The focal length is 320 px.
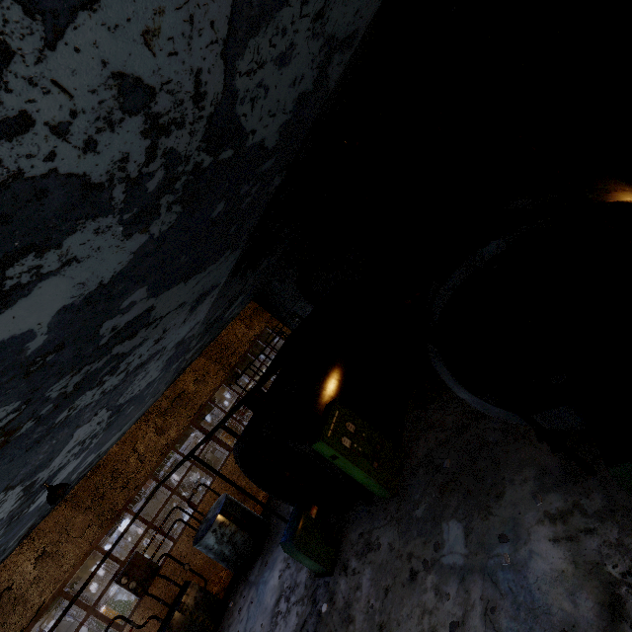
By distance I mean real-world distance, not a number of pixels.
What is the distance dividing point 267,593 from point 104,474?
7509 millimetres

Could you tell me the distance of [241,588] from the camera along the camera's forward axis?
37.1ft

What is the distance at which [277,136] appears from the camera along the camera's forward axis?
5098 mm

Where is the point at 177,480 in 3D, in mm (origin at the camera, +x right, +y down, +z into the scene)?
(-12966, 15365, 29531)

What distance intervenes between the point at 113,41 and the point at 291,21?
86.6 inches

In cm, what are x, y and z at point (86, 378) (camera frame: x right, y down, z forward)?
(-375, 102, 516)

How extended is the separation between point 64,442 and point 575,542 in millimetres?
9115

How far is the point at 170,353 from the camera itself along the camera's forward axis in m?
9.72

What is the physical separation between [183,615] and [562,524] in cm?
1201

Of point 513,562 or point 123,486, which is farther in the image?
point 123,486

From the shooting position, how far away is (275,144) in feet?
17.1

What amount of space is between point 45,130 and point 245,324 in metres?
18.6

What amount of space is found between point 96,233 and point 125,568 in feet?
42.7

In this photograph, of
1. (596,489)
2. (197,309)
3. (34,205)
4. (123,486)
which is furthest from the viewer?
(123,486)

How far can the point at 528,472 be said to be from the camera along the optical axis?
5.53 meters

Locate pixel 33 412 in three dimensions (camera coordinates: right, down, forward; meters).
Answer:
(-3.86, 1.31, 4.31)

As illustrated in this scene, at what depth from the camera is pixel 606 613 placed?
3689 millimetres

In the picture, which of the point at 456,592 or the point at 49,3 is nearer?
the point at 49,3

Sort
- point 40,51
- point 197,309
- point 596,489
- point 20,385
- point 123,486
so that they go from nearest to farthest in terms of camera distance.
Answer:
point 40,51 < point 20,385 < point 596,489 < point 197,309 < point 123,486

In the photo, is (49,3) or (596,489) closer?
(49,3)

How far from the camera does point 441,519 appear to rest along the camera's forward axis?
20.8ft

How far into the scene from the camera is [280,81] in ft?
12.9

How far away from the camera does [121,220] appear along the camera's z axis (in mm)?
3088
